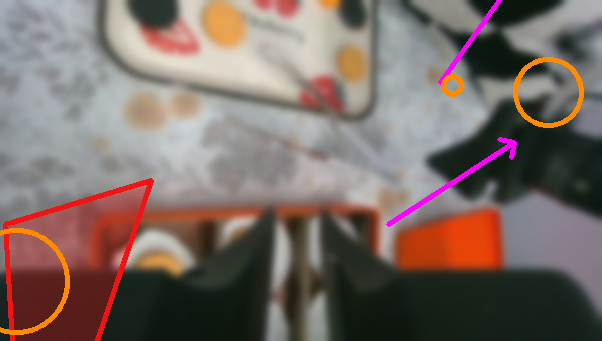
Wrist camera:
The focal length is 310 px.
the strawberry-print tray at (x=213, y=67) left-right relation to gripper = Left
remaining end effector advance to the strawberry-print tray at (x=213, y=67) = 233mm
